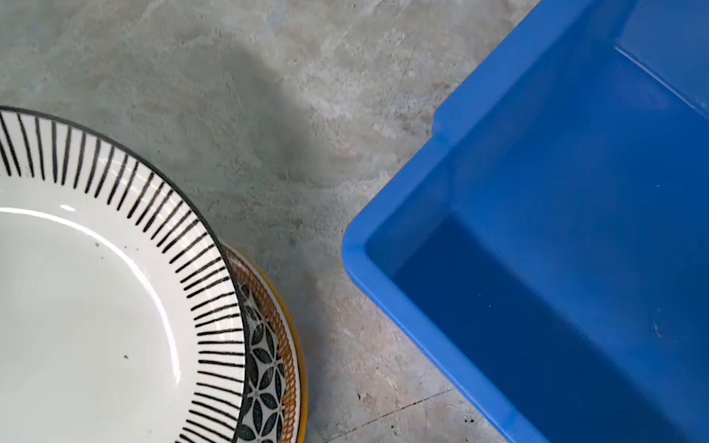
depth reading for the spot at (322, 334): 321 mm.
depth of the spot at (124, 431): 229 mm.
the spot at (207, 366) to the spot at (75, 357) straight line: 62 mm.
